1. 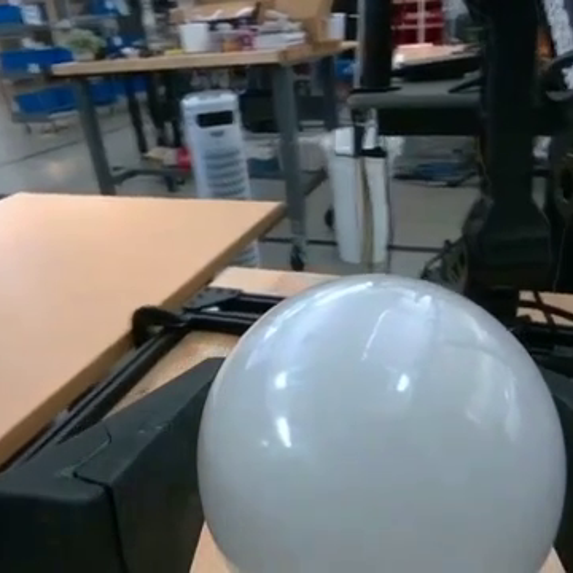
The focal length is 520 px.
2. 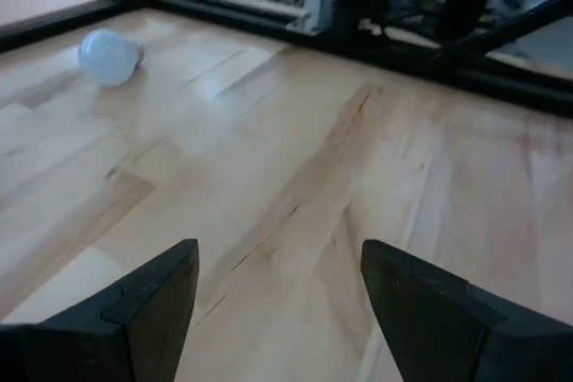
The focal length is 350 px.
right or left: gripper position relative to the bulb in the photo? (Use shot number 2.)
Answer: right
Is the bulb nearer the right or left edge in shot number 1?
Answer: right
